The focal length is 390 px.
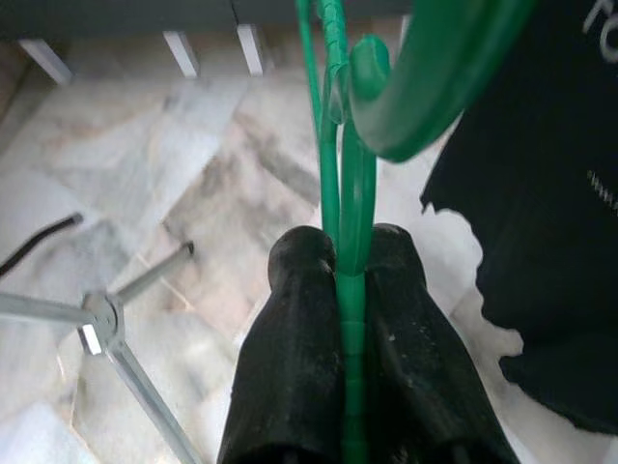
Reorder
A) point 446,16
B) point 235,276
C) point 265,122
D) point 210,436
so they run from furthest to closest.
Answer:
point 265,122 → point 235,276 → point 210,436 → point 446,16

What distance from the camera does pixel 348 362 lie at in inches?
2.62

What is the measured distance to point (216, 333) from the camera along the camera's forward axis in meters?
0.764

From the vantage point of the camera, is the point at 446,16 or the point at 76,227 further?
the point at 76,227

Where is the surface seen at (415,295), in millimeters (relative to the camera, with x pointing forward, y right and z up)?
(70, 19, -11)

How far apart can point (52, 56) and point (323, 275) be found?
128.4cm

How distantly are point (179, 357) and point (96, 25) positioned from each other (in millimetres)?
730

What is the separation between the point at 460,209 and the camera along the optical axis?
580 mm

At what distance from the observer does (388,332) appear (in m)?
0.063

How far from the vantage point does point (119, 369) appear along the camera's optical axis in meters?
0.503

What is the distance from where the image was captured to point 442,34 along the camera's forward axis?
0.203 ft

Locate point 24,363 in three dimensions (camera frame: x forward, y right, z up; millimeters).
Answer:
(793, -585, -267)

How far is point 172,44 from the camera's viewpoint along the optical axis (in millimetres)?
939

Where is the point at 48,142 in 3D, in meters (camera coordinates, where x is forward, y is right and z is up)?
(1.029, -0.696, 0.246)

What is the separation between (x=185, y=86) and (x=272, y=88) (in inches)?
9.58

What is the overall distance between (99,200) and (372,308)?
3.310ft

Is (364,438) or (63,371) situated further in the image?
(63,371)

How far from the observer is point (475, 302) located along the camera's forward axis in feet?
2.391

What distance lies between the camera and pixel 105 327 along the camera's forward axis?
49.3cm

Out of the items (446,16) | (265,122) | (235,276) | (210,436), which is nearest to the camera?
(446,16)

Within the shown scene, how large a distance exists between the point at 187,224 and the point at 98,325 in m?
0.413

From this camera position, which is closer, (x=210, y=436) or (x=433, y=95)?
(x=433, y=95)
